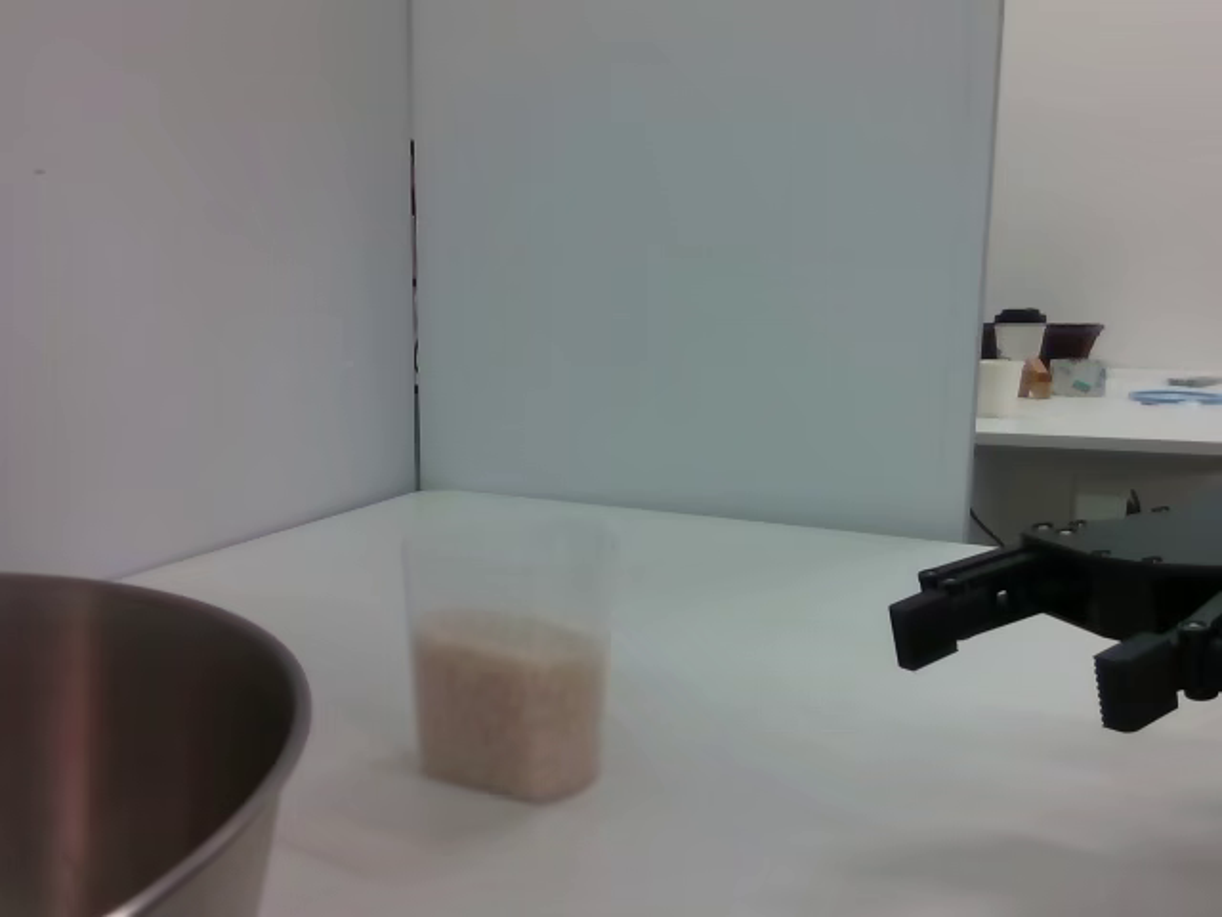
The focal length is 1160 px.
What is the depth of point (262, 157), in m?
0.693
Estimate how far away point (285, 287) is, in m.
0.721
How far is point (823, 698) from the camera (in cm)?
45.4
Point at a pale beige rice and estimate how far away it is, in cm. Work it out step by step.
Position in the image: (512, 698)
Edges: (416, 700), (601, 711)
Apparent span = √((601 − 416)² + (711 − 700)²) = 185 px
True span ≈ 5.9 cm
Depth = focal length × true span ÷ apparent span = 1160 × 5.9 ÷ 185 = 37.0 cm
